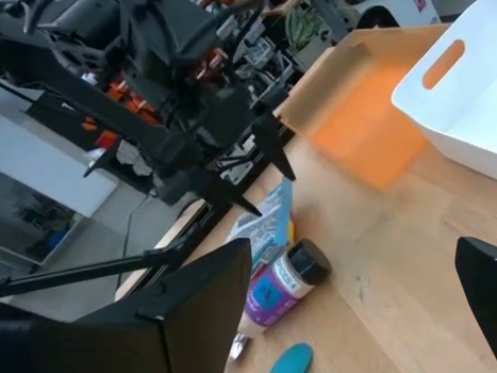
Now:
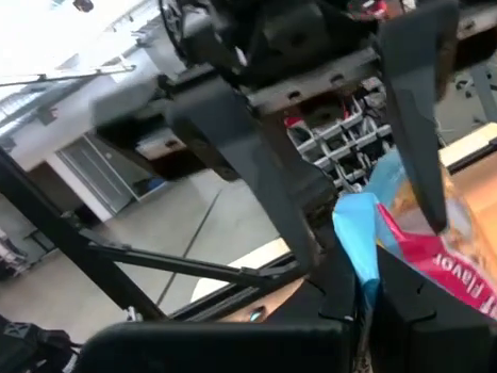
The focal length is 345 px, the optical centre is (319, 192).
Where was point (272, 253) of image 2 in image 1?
[175, 232]
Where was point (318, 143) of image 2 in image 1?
hidden
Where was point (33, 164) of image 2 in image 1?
out of view
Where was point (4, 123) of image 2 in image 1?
out of view
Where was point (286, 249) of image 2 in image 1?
[186, 223]
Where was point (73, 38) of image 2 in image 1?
out of view
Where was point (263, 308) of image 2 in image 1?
hidden
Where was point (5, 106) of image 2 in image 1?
out of view
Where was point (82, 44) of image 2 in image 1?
out of view
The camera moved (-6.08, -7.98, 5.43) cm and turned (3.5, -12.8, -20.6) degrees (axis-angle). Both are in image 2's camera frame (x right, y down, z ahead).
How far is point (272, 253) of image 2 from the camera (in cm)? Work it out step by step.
Match in image 1: (175, 232)
Lens distortion: small
Without the rotation = (175, 232) rotated by (-3.5, 12.8, 20.6) degrees = (249, 213)
Disparity in y = 213 - 253 = -40 px
Pixels from centre = 213 - 192 = 21 px
Depth = (focal length × move down - pixels from centre × move ahead) / disparity = (345 × (-7.98) - 21 × 5.43) / (-40) = (-2753.1 - 114.03) / (-40) = -2867.13 / (-40) = 71.7 cm
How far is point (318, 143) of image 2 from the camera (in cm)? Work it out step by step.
Match in image 1: hidden, so can't triangulate
Depth ≈ 218.8 cm
